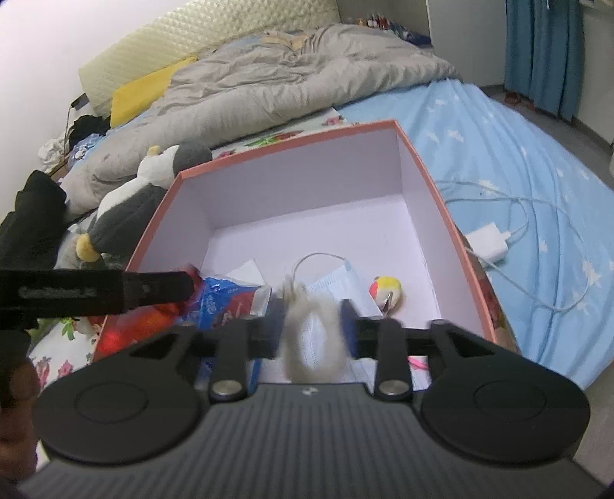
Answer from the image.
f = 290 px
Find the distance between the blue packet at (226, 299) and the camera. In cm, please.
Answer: Its depth is about 27.4 cm.
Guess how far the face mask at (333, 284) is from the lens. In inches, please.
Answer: I'd estimate 12.1 in.
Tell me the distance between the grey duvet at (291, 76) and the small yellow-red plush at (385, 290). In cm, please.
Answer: Somewhere around 70.7 cm.
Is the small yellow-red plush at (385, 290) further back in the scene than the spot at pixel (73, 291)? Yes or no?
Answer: Yes
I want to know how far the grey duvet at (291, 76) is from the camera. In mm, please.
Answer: It's about 732 mm away.
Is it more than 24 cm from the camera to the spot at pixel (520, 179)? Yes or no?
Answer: Yes
